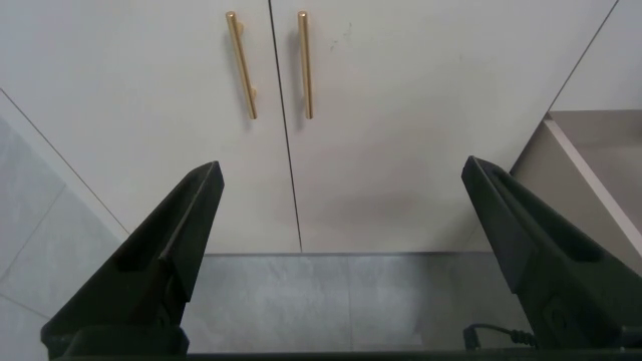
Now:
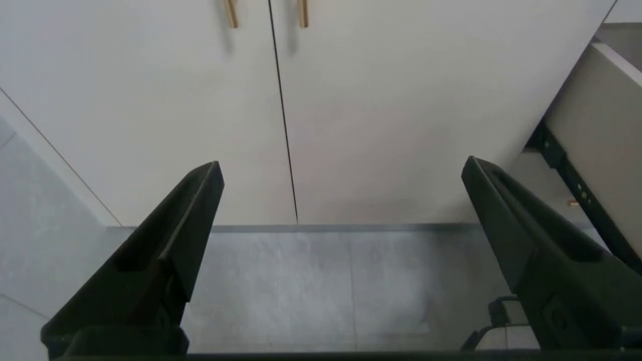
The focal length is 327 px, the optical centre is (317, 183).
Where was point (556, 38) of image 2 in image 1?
[515, 119]
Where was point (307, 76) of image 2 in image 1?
[311, 146]
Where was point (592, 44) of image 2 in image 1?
[544, 120]
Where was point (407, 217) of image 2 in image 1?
[398, 247]
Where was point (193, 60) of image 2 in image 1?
[217, 135]
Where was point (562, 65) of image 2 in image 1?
[522, 137]
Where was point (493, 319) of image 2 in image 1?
[466, 343]
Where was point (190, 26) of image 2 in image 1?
[216, 113]
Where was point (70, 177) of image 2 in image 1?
[106, 218]
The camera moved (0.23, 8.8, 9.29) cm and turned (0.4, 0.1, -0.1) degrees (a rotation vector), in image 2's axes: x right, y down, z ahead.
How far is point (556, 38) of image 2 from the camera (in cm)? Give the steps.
Same point in image 1: (515, 119)
Lens distortion: small
Without the rotation = (515, 119) rotated by (-0.4, -0.1, 0.1) degrees = (514, 122)
Parallax in y = 122 − 38 = 84 px
Pixels from centre = 122 − 183 = -61 px
Depth = (focal length × move down − pixels from centre × move ahead) / parallax = (327 × 8.8 − (-61) × 9.29) / 84 = (2877.6 − (-566.69)) / 84 = 3444.29 / 84 = 41.0 cm
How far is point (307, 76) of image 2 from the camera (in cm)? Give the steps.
Same point in image 1: (311, 146)
Lens distortion: small
Without the rotation = (311, 146) rotated by (-0.4, -0.1, 0.1) degrees = (310, 148)
Parallax in y = 148 − 76 = 72 px
Pixels from centre = 148 − 183 = -35 px
Depth = (focal length × move down − pixels from centre × move ahead) / parallax = (327 × 8.8 − (-35) × 9.29) / 72 = (2877.6 − (-325.15)) / 72 = 3202.75 / 72 = 44.5 cm
